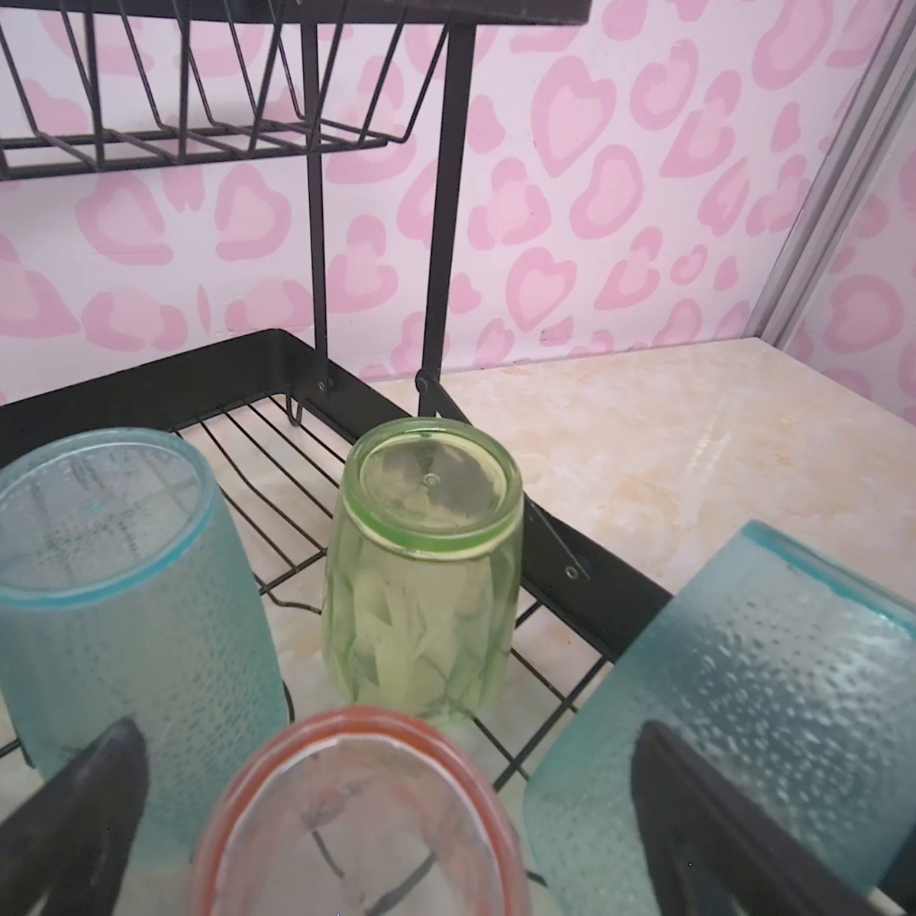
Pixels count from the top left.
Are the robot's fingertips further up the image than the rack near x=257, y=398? no
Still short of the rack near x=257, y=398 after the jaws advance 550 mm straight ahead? no
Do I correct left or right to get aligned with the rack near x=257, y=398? left
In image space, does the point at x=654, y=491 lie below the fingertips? no
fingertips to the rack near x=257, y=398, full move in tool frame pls left 95 mm, then down 48 mm, then forward 297 mm
